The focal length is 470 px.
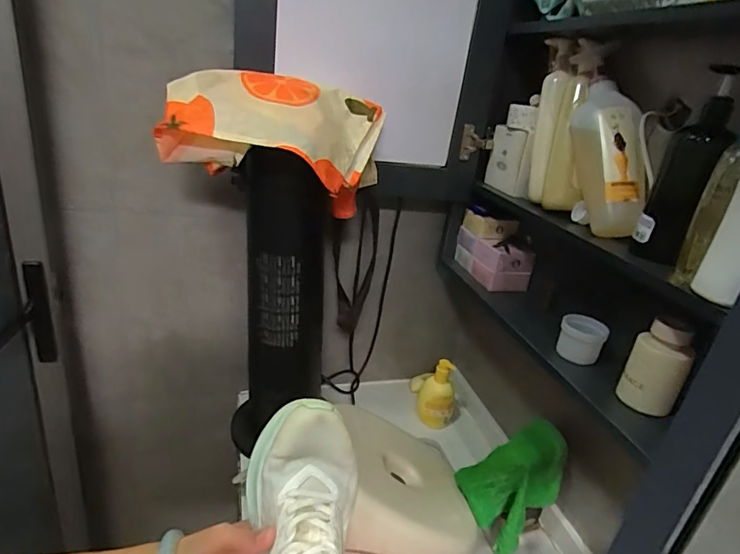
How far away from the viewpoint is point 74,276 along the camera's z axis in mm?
879

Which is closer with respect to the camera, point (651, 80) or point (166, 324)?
point (651, 80)

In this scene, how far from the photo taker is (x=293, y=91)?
669 millimetres

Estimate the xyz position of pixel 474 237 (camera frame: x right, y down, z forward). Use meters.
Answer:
(0.202, -0.077, 0.913)

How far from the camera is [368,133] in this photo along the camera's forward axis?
71.1cm

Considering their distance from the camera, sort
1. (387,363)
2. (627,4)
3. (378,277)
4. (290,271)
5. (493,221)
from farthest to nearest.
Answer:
1. (387,363)
2. (378,277)
3. (493,221)
4. (290,271)
5. (627,4)

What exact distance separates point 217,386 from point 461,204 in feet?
2.158

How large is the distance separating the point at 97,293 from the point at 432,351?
732 mm

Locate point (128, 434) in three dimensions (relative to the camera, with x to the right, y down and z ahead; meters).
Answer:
(-0.523, 0.341, 1.007)

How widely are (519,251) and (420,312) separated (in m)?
0.326

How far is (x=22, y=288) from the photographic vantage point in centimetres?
73.8

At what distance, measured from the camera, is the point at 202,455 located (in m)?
1.085

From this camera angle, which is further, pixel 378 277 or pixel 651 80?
pixel 378 277

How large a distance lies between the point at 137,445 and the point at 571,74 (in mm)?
1106

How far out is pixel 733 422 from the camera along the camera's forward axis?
0.130 metres

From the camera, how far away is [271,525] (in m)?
0.398

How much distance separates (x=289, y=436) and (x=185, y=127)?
41.3cm

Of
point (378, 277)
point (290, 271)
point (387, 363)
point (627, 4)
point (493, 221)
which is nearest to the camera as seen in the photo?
point (627, 4)

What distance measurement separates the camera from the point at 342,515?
0.425 m

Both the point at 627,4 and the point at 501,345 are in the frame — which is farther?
the point at 501,345

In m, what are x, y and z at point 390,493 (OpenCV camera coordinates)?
(0.028, 0.298, 0.642)

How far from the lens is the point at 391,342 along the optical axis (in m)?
1.159

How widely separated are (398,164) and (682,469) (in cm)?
77.6
